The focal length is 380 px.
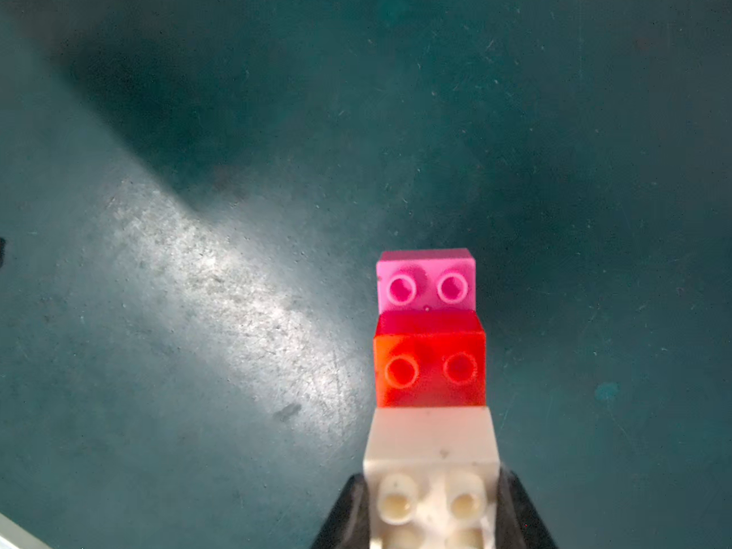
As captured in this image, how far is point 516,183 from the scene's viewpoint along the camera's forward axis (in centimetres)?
20.6

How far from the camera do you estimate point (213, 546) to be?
27.8cm

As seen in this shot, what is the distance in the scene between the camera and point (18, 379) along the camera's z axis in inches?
10.38

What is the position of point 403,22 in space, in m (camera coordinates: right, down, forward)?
(0.021, -0.121, 0.198)

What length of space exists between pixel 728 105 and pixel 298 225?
24.7 centimetres

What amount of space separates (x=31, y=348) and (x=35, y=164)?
0.102 meters

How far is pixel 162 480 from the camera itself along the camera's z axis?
0.270m

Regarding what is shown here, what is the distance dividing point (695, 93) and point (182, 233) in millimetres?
294

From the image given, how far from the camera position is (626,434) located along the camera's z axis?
228 mm

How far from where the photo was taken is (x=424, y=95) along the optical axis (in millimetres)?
203

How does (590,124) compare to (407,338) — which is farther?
(590,124)

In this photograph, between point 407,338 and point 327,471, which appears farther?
point 327,471

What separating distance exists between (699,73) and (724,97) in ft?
0.063

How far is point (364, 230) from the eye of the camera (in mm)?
221

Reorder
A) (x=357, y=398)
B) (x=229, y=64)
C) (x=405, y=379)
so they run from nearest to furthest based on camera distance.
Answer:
(x=405, y=379), (x=229, y=64), (x=357, y=398)

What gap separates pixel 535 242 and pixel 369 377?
127 millimetres

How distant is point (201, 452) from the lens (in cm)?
26.3

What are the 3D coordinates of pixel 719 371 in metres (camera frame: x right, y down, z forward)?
(0.226, 0.058, 0.213)

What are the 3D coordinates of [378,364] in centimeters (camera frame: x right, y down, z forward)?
(0.4, 2.3, 10.6)

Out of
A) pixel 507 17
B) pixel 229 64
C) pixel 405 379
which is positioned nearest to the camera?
pixel 405 379

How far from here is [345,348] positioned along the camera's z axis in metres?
0.237

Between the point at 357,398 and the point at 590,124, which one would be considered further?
the point at 357,398

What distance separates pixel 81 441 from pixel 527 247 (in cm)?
30.0
